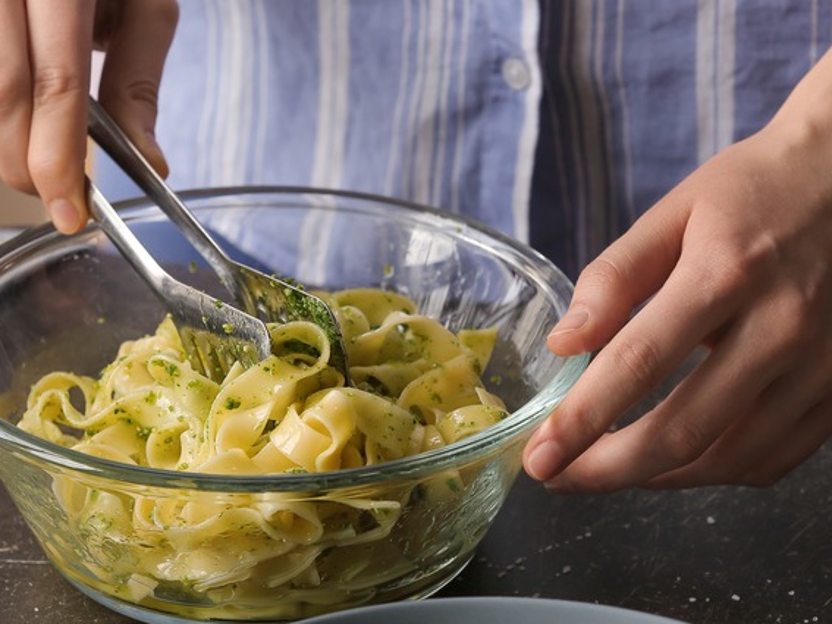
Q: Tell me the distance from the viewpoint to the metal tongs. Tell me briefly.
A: It's roughly 29.3 inches from the lens.
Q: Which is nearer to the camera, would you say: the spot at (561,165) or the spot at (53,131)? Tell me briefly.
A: The spot at (53,131) is closer.
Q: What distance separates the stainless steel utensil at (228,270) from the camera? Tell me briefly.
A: Its depth is about 29.2 inches.
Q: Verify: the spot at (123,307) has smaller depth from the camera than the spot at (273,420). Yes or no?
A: No.
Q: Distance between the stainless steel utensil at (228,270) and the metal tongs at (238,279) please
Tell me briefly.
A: 0.2 inches
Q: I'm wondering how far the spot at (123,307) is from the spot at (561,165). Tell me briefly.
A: It's about 9.3 inches.
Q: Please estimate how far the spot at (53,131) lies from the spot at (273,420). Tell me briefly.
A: Approximately 4.9 inches.
